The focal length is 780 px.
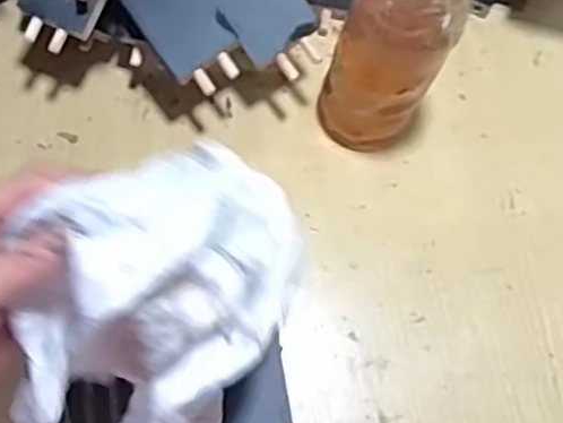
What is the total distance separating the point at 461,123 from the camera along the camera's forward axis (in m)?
0.634

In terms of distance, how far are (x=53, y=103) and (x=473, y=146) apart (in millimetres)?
329

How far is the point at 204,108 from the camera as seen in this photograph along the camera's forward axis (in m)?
0.613

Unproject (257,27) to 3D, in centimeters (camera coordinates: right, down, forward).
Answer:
(-1.8, -13.0, 55.6)

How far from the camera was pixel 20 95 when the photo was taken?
59.9cm

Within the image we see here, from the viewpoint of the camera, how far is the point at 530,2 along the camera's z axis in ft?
2.230

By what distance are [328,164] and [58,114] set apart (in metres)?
0.215

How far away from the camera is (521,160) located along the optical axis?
2.054 ft

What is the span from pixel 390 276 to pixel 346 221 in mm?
52

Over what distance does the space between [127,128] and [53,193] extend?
0.911ft

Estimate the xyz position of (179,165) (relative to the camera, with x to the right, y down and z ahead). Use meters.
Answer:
(-0.047, -0.021, 0.351)

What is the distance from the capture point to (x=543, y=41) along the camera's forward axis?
0.672 meters

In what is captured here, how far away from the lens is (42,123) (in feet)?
1.939

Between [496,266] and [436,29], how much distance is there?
19.2cm

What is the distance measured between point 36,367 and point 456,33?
1.043ft

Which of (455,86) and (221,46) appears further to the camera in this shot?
(455,86)

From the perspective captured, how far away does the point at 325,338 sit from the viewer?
55.6 centimetres

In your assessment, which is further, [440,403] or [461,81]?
[461,81]

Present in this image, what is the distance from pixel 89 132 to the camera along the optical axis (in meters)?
0.594

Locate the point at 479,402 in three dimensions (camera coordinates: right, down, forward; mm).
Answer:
(133, 130, 553)
